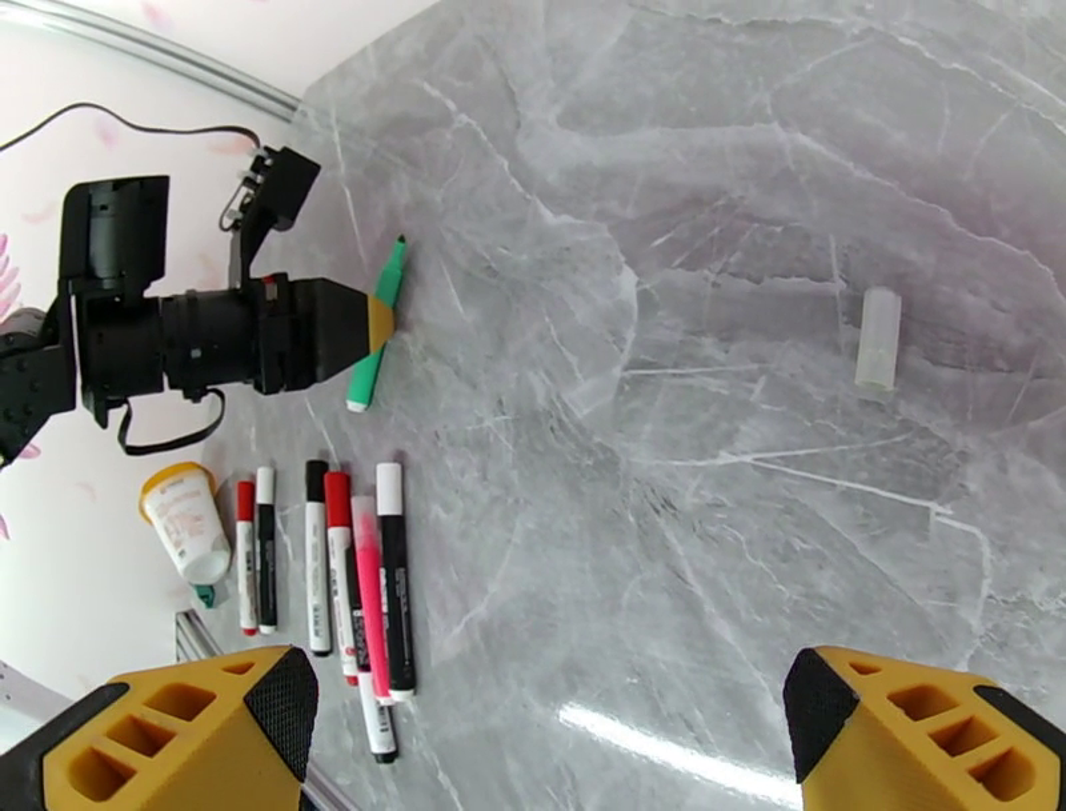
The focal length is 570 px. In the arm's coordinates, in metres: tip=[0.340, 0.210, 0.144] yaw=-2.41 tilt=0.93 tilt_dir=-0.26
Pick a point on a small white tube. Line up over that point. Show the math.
Small white tube: at (882, 308)
Going straight down, the gripper lands at: (766, 607)
Gap right in the picture ≈ 0.060 m
Gap up in the picture ≈ 0.103 m
Picture right, in the arm's axes = (cos(yaw), sin(yaw)) = (cos(-2.41), sin(-2.41)) = (-0.744, -0.668)
Picture up, in the arm's axes = (-sin(yaw), cos(yaw)) = (0.668, -0.744)
Move = gap right * picture right + gap up * picture up = 0.060 * (-0.744, -0.668) + 0.103 * (0.668, -0.744) = (0.024, -0.117) m
New position = tip + move = (0.340, 0.210) + (0.024, -0.117) = (0.364, 0.093) m
Length of the move = sqrt(0.024^2 + (-0.117)^2) = 0.119 m
Lined up before moving (within 0.02 m)? 0.119 >= 0.02, so no
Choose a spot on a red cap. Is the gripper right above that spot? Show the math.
Red cap: at (339, 486)
Going straight down, the gripper lands at: (766, 607)
Gap right in the picture ≈ -0.271 m
Gap up in the picture ≈ 0.068 m
Picture right, in the arm's axes = (cos(yaw), sin(yaw)) = (cos(-2.41), sin(-2.41)) = (-0.744, -0.668)
Picture up, in the arm's axes = (-sin(yaw), cos(yaw)) = (0.668, -0.744)
Move = gap right * picture right + gap up * picture up = -0.271 * (-0.744, -0.668) + 0.068 * (0.668, -0.744) = (0.247, 0.130) m
New position = tip + move = (0.340, 0.210) + (0.247, 0.130) = (0.587, 0.340) m
Length of the move = sqrt(0.247^2 + 0.130^2) = 0.279 m
Lined up (within 0.02 m)? 0.279 >= 0.02, so no
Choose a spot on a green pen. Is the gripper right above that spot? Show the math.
Green pen: at (364, 382)
Going straight down, the gripper lands at: (766, 607)
Gap right in the picture ≈ -0.243 m
Gap up in the picture ≈ 0.135 m
Picture right, in the arm's axes = (cos(yaw), sin(yaw)) = (cos(-2.41), sin(-2.41)) = (-0.744, -0.668)
Picture up, in the arm's axes = (-sin(yaw), cos(yaw)) = (0.668, -0.744)
Move = gap right * picture right + gap up * picture up = -0.243 * (-0.744, -0.668) + 0.135 * (0.668, -0.744) = (0.271, 0.062) m
New position = tip + move = (0.340, 0.210) + (0.271, 0.062) = (0.611, 0.272) m
Length of the move = sqrt(0.271^2 + 0.062^2) = 0.278 m
Lined up (within 0.02 m)? 0.278 >= 0.02, so no
